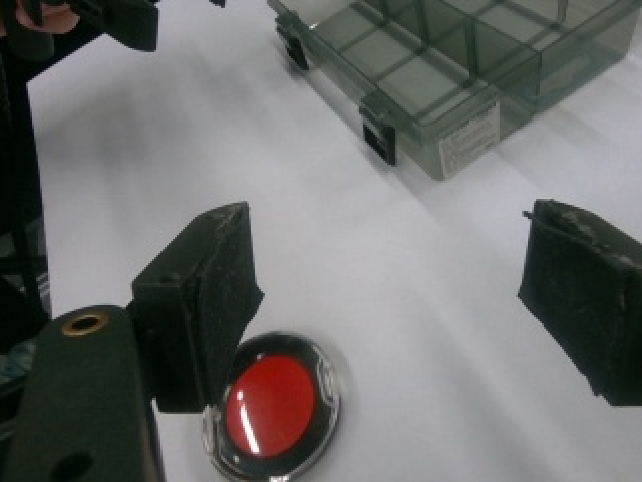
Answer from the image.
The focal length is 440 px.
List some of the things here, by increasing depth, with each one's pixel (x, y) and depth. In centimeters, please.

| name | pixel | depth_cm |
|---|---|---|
| round red button | [269, 406] | 17.6 |
| clear gray plastic organizer box | [438, 83] | 26.1 |

